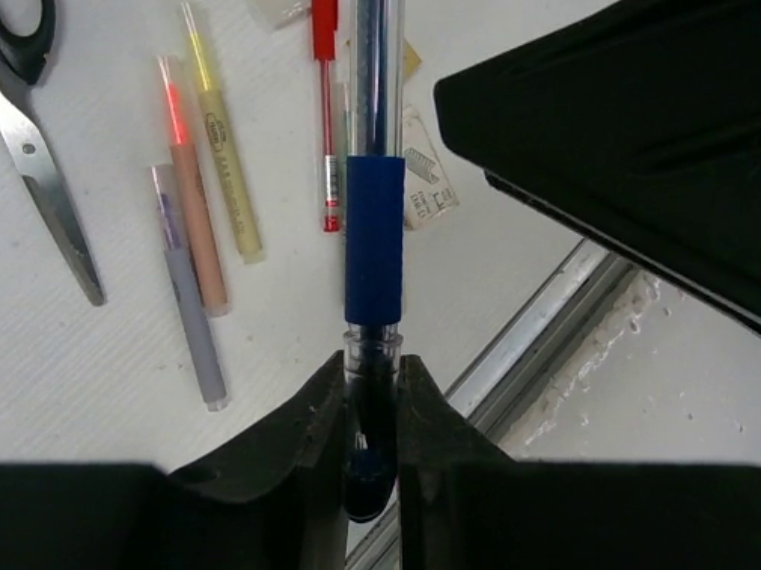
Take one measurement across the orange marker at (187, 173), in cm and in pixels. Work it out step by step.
True size ≈ 11.9 cm
Edges: (164, 55), (216, 314)
Apparent size = sqrt((216 - 164)^2 + (314 - 55)^2) = 264 px
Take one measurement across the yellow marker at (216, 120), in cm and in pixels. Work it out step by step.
True size ≈ 11.9 cm
Edges: (185, 3), (254, 261)
Apparent size = sqrt((254 - 185)^2 + (261 - 3)^2) = 267 px
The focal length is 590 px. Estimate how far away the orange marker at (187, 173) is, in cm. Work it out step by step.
Distance = focal length * true size / apparent size = 590 * 11.9 / 264 = 26.6 cm
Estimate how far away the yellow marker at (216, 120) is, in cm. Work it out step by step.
Distance = focal length * true size / apparent size = 590 * 11.9 / 267 = 26.3 cm
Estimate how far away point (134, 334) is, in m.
0.272
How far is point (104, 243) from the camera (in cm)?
26.2
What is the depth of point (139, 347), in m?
0.274
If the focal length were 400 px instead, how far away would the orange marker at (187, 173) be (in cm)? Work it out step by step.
Distance = focal length * true size / apparent size = 400 * 11.9 / 264 = 18.0 cm
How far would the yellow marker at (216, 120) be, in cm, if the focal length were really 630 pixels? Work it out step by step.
Distance = focal length * true size / apparent size = 630 * 11.9 / 267 = 28.1 cm
